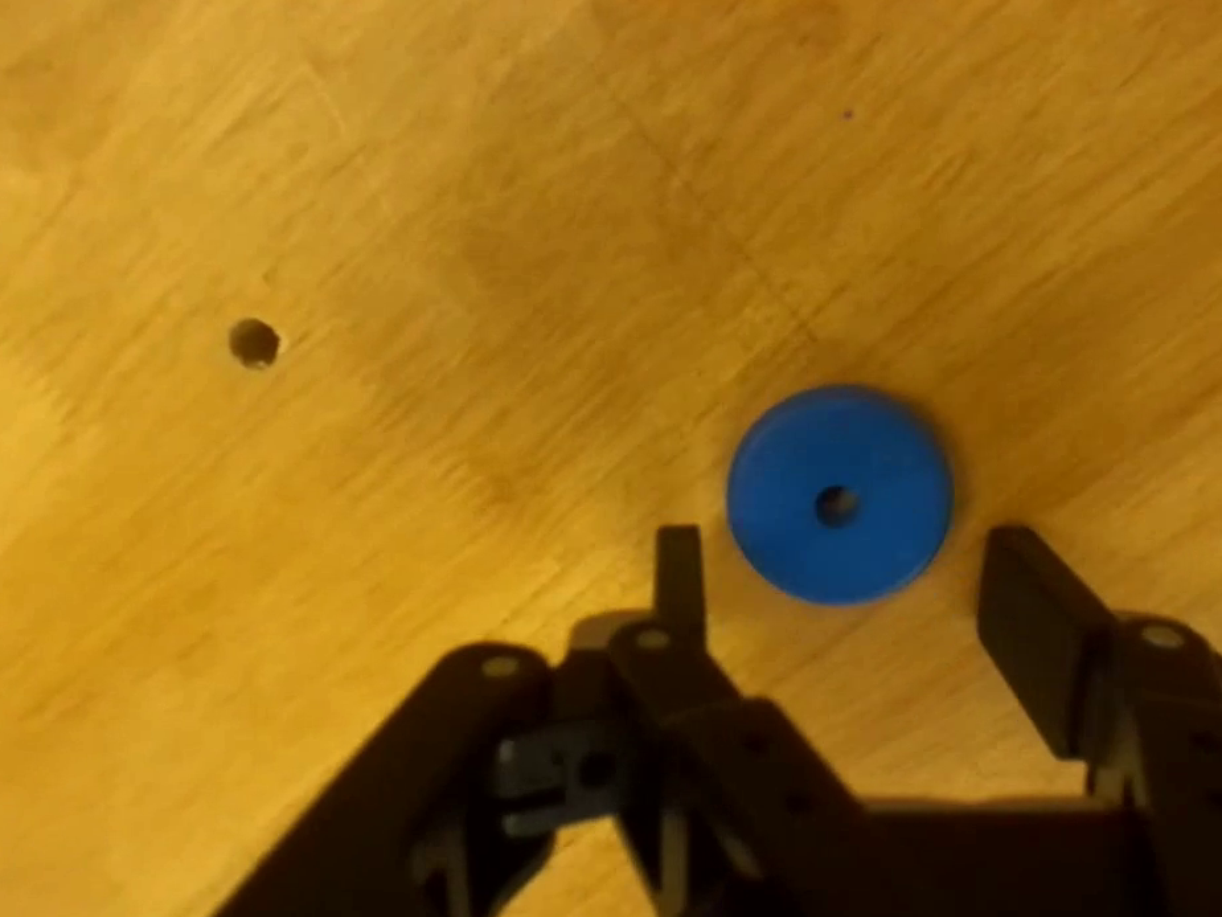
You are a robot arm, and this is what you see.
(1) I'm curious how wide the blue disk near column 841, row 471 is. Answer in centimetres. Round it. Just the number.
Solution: 4
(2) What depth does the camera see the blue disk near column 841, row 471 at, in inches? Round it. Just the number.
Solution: 7
